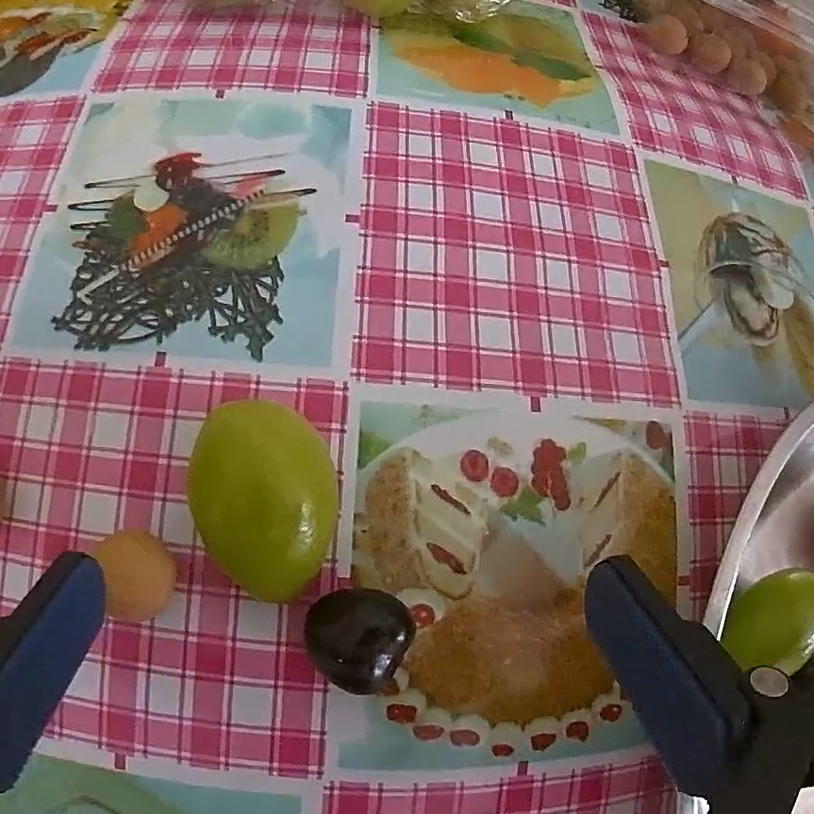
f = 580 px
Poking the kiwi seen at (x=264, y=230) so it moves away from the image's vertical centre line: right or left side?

right

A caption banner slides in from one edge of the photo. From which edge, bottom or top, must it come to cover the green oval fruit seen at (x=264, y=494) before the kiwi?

bottom

